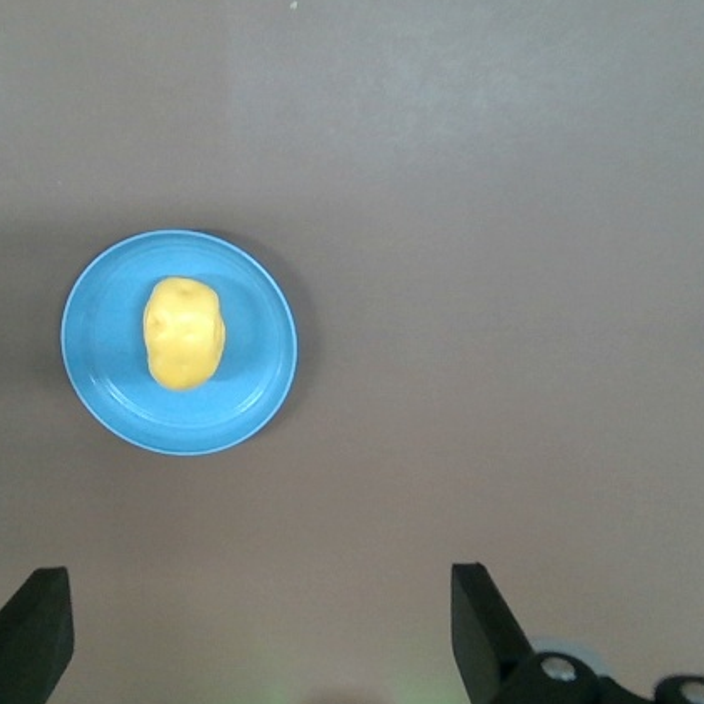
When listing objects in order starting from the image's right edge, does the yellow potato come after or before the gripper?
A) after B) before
A
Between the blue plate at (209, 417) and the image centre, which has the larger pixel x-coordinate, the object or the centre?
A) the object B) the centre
B
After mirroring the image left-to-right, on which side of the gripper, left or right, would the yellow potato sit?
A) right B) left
A
